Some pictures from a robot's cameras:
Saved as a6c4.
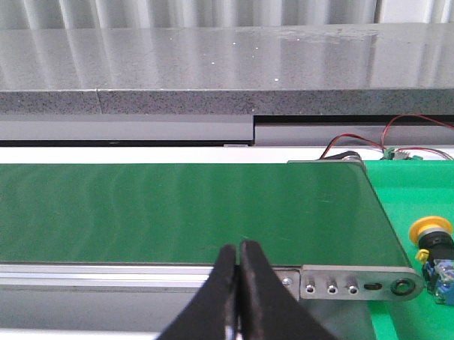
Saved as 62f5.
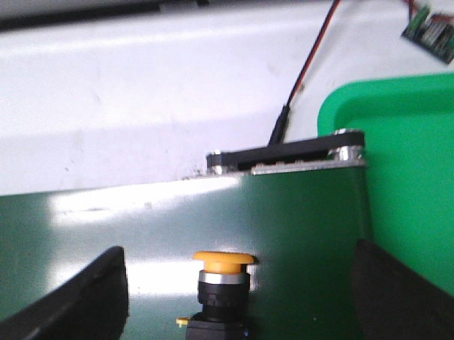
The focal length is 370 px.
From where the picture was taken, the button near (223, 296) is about 0.220 meters away.
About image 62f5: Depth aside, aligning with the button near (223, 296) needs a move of 0.012 meters left and 0.076 meters down.
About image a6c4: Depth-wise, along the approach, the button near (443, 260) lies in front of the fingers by 0.169 meters.
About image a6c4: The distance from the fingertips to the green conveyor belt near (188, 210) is 0.208 meters.
